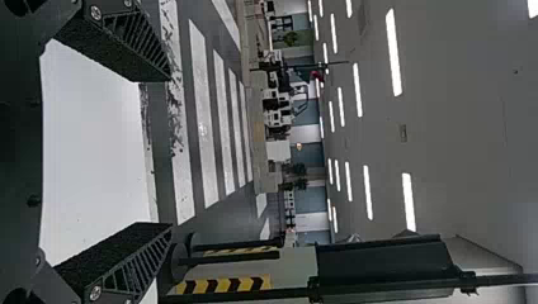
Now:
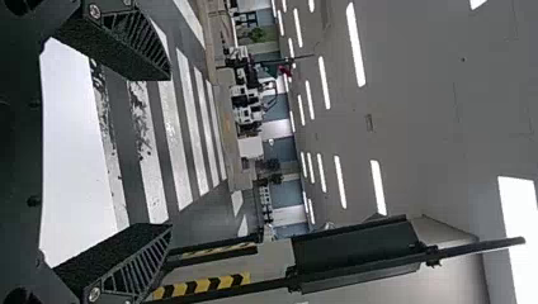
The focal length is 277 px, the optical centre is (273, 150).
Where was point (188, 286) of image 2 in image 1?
[209, 284]
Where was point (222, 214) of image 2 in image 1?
[246, 215]
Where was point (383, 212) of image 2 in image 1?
[413, 228]
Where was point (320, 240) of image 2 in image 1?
[347, 252]
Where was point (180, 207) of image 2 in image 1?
[207, 205]
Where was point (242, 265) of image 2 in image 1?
[263, 269]
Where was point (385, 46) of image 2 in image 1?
[425, 55]
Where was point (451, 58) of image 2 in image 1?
[500, 70]
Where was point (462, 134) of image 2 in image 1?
[508, 153]
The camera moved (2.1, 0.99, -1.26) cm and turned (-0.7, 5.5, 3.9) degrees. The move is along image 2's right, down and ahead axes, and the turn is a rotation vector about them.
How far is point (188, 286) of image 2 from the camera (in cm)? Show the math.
In image 1: (209, 284)
Lens distortion: small
Without the rotation = (209, 284) rotated by (0.7, -5.5, -3.9) degrees = (190, 288)
Shift in x = 190 - 188 = 2 px, too small to triangulate
Depth ≈ 222.0 cm
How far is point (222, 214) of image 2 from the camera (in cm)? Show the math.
In image 1: (246, 215)
Lens distortion: small
Without the rotation = (246, 215) rotated by (0.7, -5.5, -3.9) degrees = (223, 215)
Shift in x = 223 - 222 = 1 px, too small to triangulate
Depth ≈ 534.4 cm
